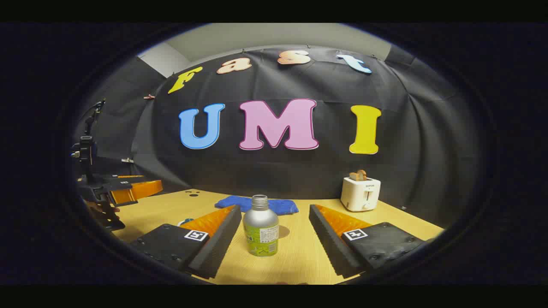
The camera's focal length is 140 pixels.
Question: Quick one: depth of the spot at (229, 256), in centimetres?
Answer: 25.0

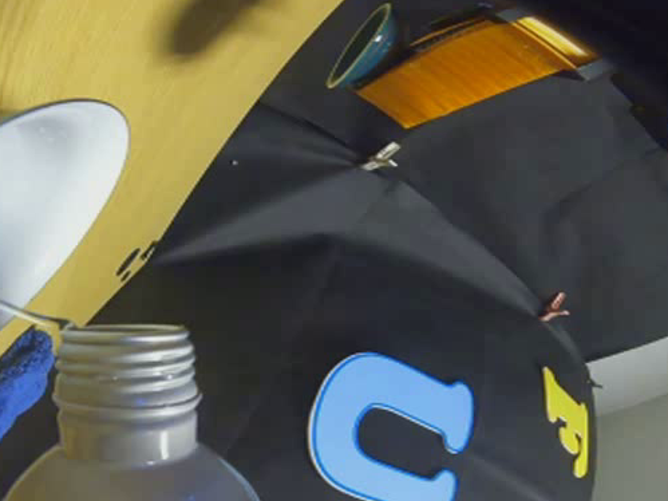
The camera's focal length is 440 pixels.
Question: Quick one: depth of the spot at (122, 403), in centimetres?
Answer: 7.3

